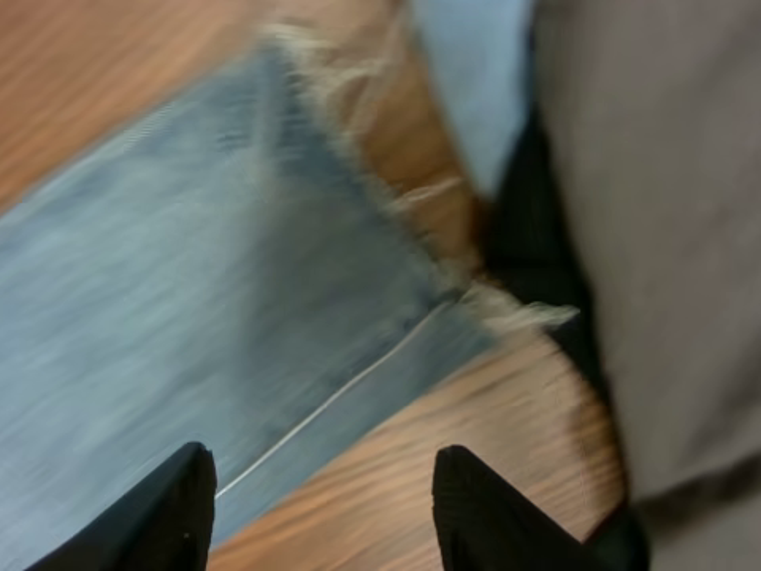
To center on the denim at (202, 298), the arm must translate left.
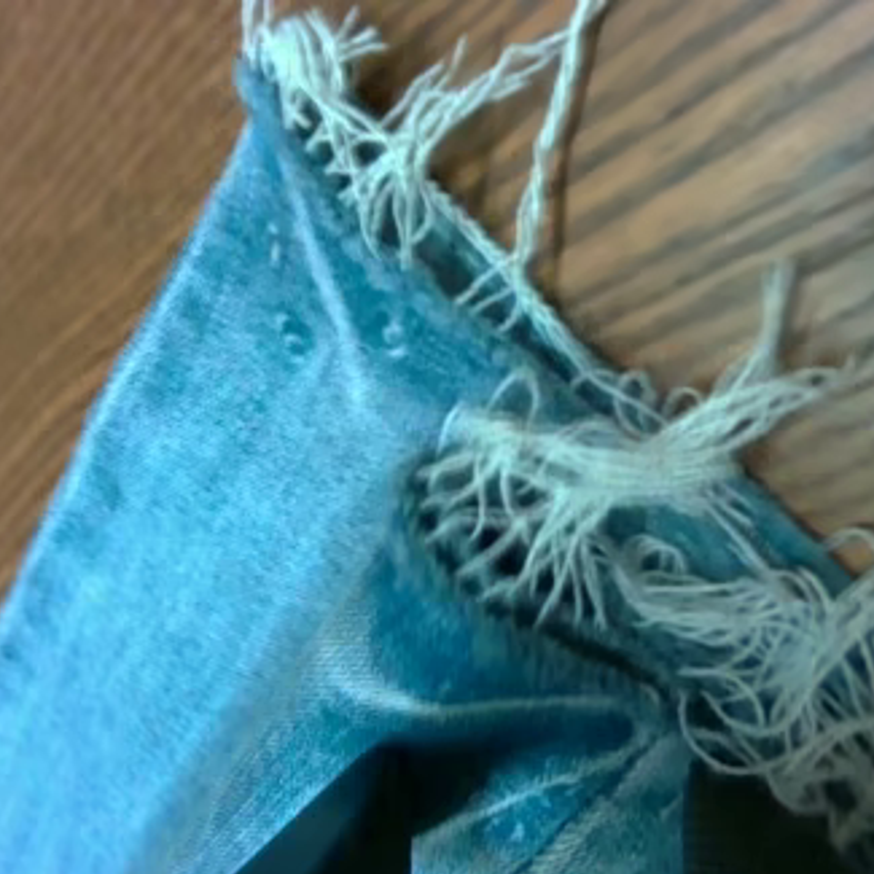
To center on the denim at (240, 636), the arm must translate left.
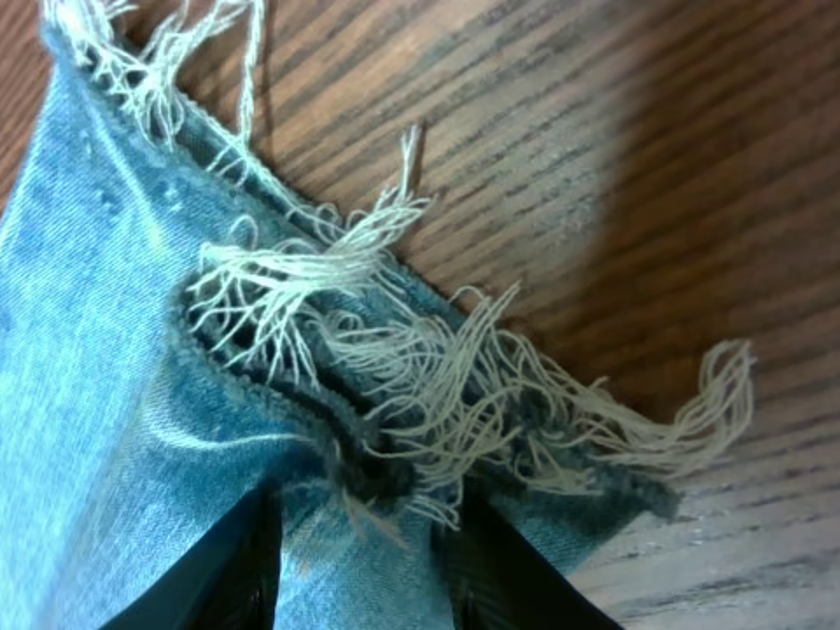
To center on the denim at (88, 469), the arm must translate left.
